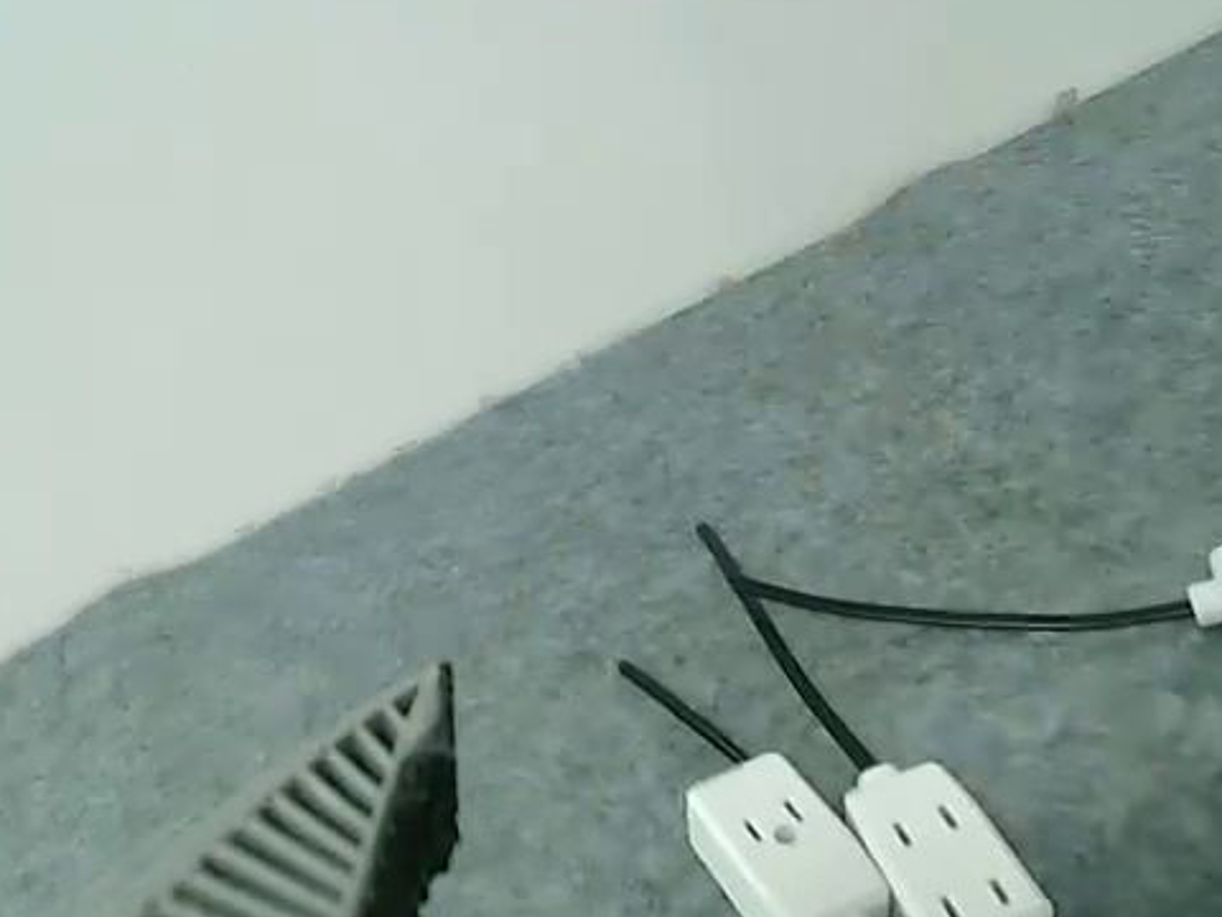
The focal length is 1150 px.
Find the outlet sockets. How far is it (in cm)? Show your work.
Pixel: (785, 854)
Opposite edges: (728, 901), (841, 819)
Size in the image = √((841 - 728)² + (901 - 819)²) = 140 px
Actual size ≈ 3.4 cm
Distance from the camera = focal length · actual size / size in the image = 1150 · 3.4 / 140 = 27.9 cm
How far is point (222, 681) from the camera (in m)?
0.431
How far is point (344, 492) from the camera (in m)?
0.499
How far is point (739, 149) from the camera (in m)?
0.516
